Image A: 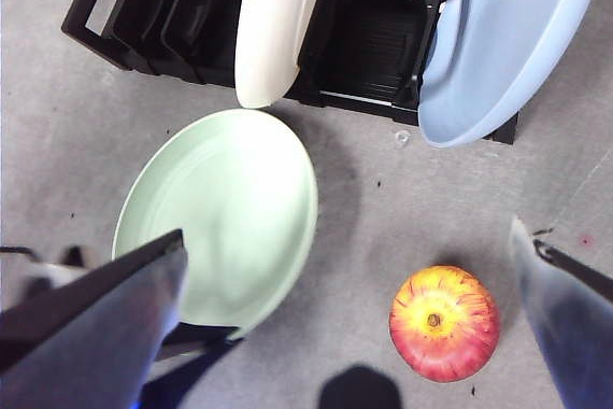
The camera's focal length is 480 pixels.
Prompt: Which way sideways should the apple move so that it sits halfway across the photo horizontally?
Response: left

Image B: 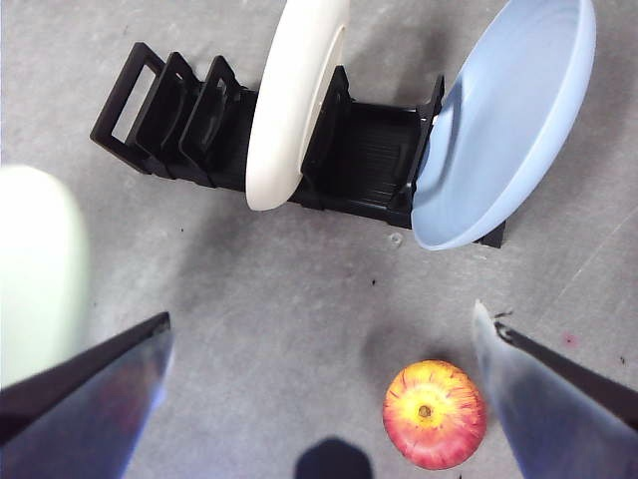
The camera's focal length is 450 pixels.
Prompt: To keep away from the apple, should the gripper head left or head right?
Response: left

